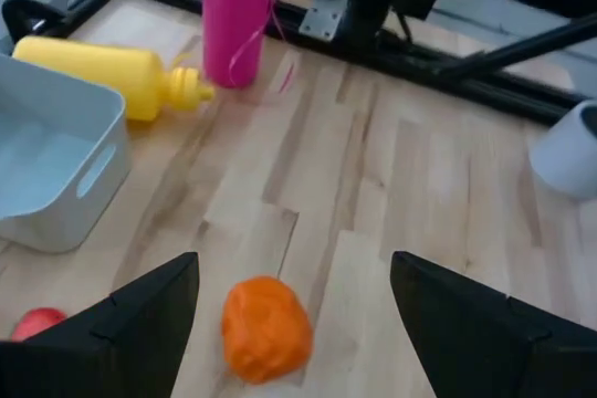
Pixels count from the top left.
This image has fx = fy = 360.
[request] Please say if the pink bottle is on the left or right of the tool.
(A) right
(B) left
[reply] B
[request] How far forward until the jaws are level with the pink bottle?
(A) 32.3 centimeters
(B) 15.8 centimeters
[reply] A
